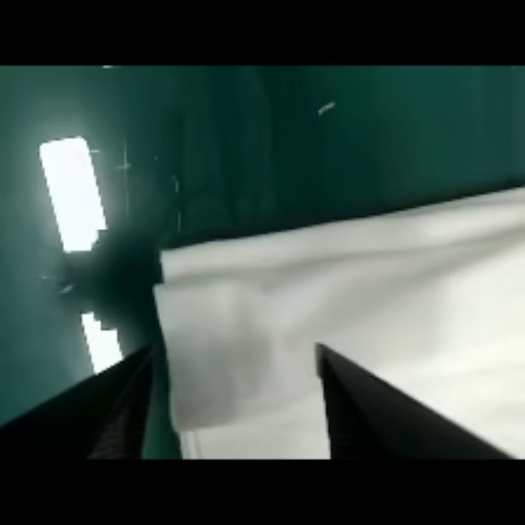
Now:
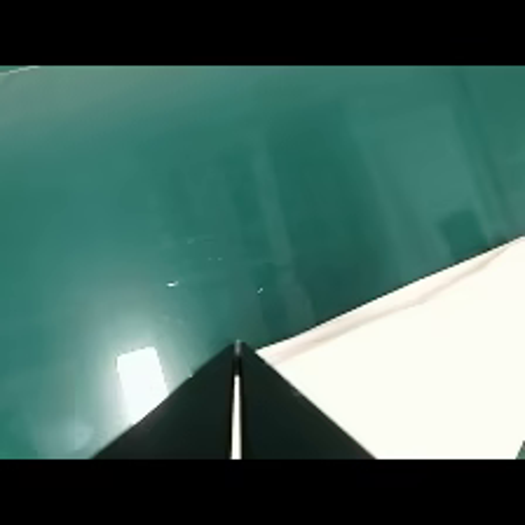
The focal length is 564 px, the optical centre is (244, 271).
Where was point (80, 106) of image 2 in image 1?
out of view
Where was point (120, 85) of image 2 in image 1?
out of view
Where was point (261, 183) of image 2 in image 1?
out of view
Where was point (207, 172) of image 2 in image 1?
out of view
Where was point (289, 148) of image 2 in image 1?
out of view
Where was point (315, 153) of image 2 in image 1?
out of view
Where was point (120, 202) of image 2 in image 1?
out of view
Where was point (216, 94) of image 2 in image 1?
out of view
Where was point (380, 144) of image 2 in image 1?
out of view
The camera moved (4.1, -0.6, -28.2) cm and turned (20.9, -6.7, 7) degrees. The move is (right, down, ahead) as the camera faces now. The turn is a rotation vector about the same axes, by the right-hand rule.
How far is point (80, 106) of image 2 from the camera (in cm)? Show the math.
Same point in image 1: out of view, so can't triangulate
Estimated depth ≈ 53.1 cm
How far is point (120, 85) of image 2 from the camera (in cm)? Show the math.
Same point in image 1: out of view, so can't triangulate
Estimated depth ≈ 53.7 cm
